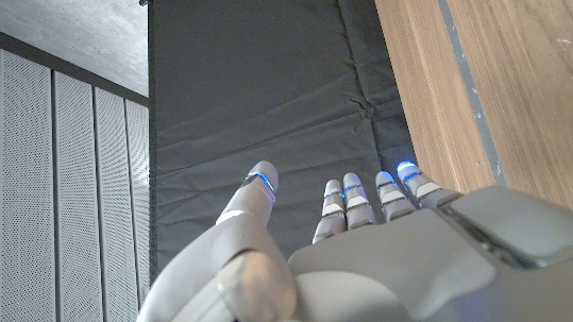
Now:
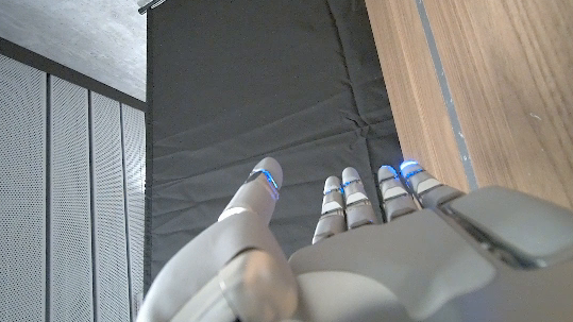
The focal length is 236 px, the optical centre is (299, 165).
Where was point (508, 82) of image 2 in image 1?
[531, 11]
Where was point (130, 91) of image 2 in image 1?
[133, 87]
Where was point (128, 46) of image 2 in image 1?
[130, 40]
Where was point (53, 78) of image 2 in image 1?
[57, 74]
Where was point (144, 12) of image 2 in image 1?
[144, 3]
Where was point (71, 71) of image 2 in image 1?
[75, 67]
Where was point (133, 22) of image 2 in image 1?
[134, 15]
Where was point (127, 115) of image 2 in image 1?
[131, 111]
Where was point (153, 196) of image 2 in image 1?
[157, 186]
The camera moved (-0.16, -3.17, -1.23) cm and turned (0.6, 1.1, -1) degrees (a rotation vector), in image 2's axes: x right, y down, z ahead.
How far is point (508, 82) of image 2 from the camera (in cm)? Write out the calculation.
Same point in image 1: (531, 11)
Lens distortion: small, but non-square pixels can throw off triangulation
Depth ≈ 16.5 cm
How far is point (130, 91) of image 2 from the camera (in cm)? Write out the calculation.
Same point in image 1: (133, 87)
Lens distortion: small, but non-square pixels can throw off triangulation
Depth ≈ 162.4 cm
